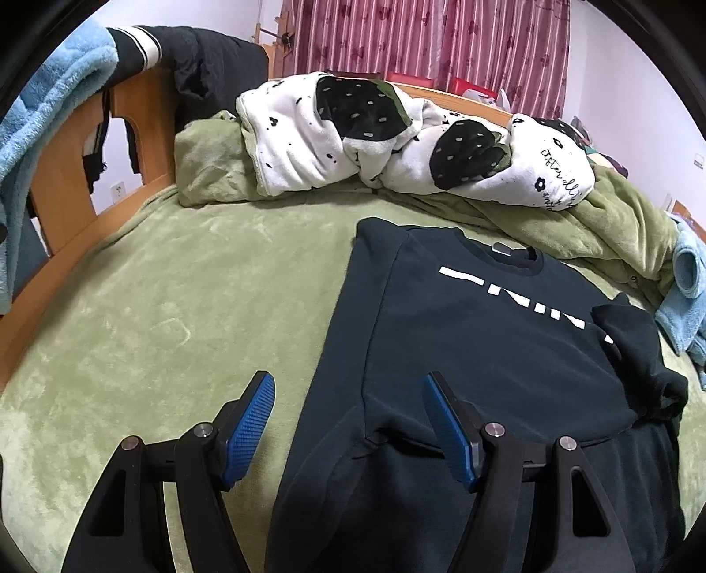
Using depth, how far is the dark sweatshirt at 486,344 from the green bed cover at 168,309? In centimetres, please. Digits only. 33.4
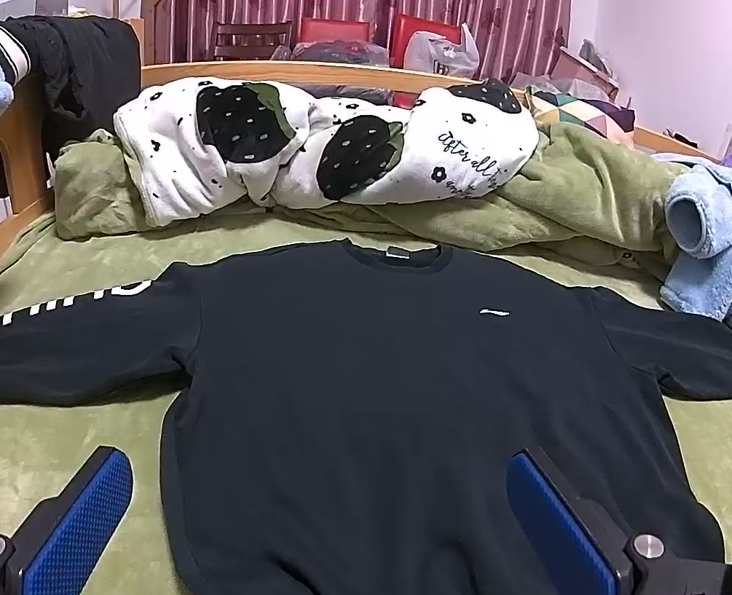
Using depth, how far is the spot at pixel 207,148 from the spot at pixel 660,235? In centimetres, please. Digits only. 82.9
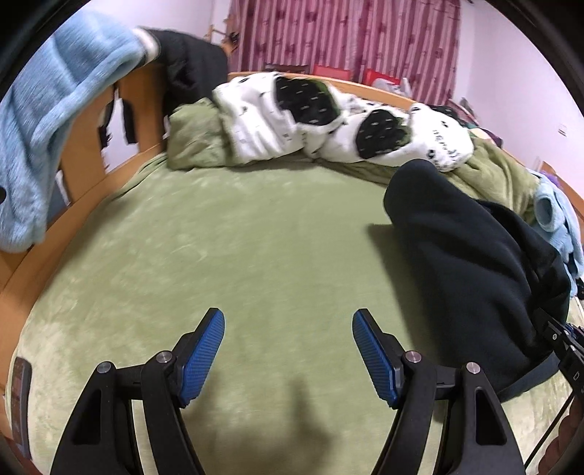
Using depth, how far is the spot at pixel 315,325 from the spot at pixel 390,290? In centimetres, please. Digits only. 12.3
